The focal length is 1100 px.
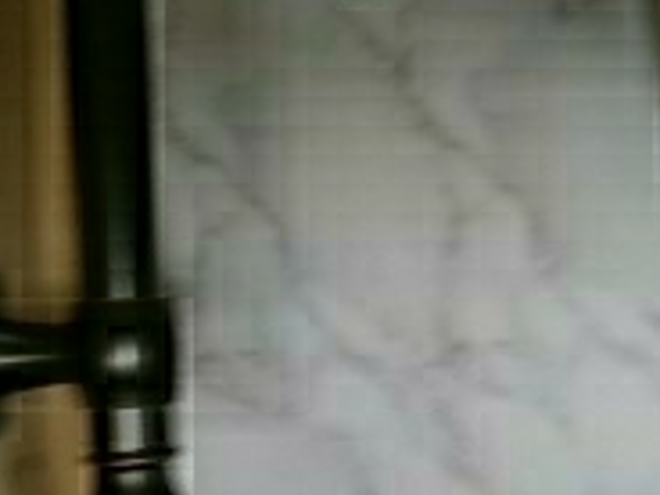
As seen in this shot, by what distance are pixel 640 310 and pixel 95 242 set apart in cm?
17.1

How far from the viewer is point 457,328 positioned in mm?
361

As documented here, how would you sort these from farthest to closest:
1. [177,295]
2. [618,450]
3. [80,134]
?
[177,295] → [618,450] → [80,134]

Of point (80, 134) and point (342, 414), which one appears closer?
point (80, 134)

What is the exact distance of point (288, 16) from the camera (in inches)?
14.66

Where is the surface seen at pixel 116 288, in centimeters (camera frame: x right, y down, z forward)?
(-5.4, 1.0, 28.8)

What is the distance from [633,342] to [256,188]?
0.440 feet

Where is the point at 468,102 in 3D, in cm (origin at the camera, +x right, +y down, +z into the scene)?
(4.5, -4.8, 36.0)

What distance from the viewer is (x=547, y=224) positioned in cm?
35.5

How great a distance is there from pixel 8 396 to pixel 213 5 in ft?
0.492

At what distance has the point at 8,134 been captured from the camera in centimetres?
34.5

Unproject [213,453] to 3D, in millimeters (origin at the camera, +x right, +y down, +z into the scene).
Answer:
(-38, 69, 378)

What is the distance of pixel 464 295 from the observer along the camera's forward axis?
1.182ft

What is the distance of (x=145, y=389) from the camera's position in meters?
0.286

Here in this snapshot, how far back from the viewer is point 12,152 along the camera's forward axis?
34.6 centimetres

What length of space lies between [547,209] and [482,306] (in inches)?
1.50

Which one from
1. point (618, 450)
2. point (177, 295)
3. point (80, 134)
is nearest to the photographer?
point (80, 134)

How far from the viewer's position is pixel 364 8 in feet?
1.205

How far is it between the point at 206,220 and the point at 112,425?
107mm

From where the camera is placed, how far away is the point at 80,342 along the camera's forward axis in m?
0.288

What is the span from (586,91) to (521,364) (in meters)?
0.091

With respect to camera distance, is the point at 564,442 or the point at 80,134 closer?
the point at 80,134

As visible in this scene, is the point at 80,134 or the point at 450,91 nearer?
the point at 80,134
